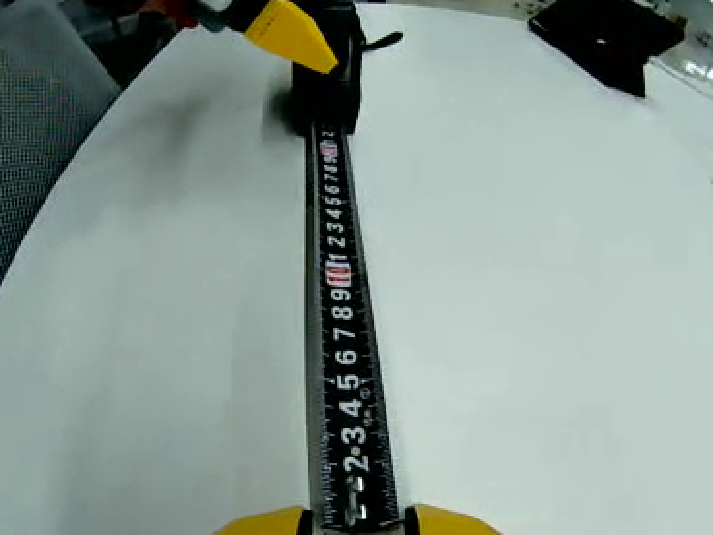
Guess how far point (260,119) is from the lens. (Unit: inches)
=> approx. 11.1 in
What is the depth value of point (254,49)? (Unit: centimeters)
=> approx. 39.0 cm
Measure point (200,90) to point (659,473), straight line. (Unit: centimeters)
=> approx. 41.3 cm
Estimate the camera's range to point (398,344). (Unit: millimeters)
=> approx. 164 mm
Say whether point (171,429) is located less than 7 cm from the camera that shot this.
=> no
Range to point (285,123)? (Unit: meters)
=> approx. 0.276 m
